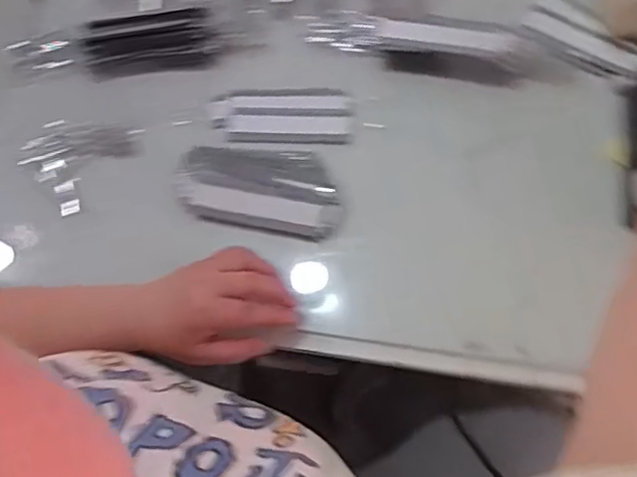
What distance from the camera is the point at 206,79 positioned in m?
0.647

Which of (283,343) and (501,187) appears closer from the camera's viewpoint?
(283,343)

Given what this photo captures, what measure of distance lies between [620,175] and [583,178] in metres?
0.033

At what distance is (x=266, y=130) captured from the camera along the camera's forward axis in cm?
60.6

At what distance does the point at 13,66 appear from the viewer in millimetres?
668

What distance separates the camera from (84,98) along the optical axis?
66.1 centimetres

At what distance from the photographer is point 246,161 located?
0.582 metres

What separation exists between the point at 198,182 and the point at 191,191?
1.1 cm

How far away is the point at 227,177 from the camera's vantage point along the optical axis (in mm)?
567

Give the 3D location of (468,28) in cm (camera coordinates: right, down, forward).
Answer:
(15.6, -22.0, 59.8)

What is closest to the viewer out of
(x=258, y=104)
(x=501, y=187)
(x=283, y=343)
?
(x=283, y=343)

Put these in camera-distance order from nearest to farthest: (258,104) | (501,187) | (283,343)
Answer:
(283,343)
(501,187)
(258,104)

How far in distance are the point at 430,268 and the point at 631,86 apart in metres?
0.273

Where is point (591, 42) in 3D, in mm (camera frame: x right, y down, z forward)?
(288, -207, 598)

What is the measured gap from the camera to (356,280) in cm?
56.4

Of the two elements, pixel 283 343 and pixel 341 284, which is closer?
pixel 283 343

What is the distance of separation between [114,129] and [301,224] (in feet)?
0.786

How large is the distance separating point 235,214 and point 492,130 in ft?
0.873

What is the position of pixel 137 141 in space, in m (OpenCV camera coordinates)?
(-0.189, -0.102, 0.615)

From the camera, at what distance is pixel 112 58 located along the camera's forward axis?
2.127 feet

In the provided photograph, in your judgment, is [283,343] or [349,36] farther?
[349,36]

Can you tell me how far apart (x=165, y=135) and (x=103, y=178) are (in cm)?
7.8

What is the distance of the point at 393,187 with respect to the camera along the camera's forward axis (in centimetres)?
57.2
